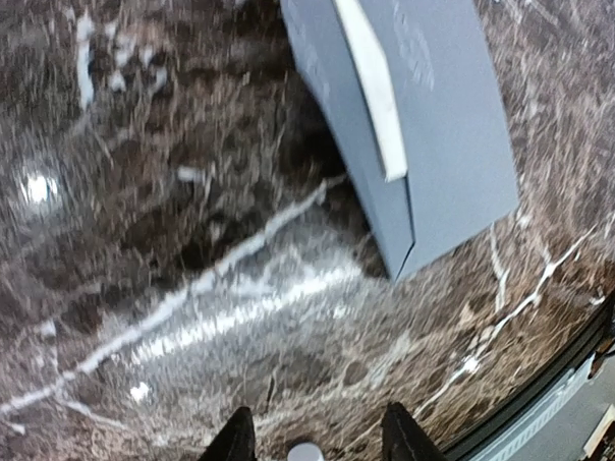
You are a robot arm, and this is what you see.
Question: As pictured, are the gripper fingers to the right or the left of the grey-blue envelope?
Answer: Left

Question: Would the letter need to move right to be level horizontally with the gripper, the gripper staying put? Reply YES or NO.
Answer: NO

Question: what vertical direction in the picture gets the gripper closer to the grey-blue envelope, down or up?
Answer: Up

